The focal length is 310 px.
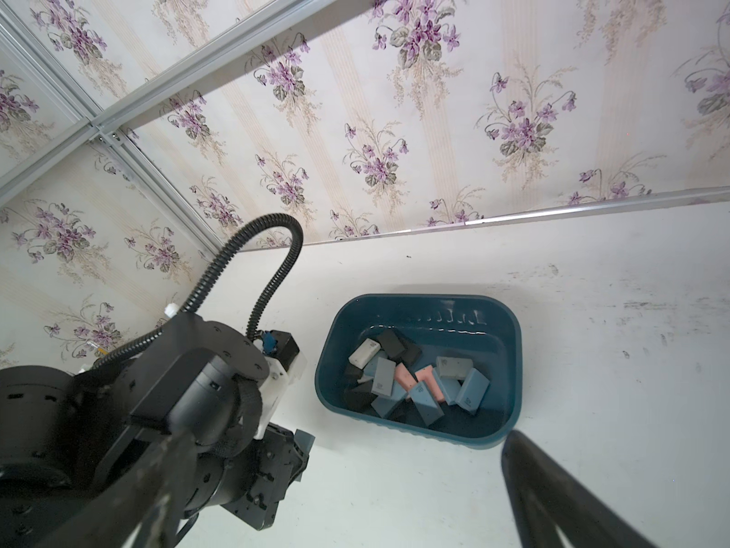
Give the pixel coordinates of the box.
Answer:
(512, 371)

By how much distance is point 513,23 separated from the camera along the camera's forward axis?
1.282 feet

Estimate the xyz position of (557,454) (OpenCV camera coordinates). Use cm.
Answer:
(19.4, 17.1, 33.0)

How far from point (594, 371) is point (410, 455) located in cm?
22.5

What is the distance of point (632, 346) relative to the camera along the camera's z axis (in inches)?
14.43

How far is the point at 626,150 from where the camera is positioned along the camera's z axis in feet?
1.526

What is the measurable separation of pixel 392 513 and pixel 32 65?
88.8cm

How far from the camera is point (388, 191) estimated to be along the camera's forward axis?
0.602 metres

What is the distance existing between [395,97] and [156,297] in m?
0.686

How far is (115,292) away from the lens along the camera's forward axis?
64.1cm

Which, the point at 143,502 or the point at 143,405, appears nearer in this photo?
the point at 143,502

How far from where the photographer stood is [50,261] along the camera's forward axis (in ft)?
1.775

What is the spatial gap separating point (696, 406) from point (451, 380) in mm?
221

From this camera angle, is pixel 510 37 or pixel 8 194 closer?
pixel 510 37

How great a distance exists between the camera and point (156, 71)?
0.514m

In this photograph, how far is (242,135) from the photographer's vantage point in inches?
23.10

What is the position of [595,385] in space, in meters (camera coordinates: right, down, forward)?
(0.249, 0.113, 0.356)

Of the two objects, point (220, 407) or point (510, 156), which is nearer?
point (220, 407)
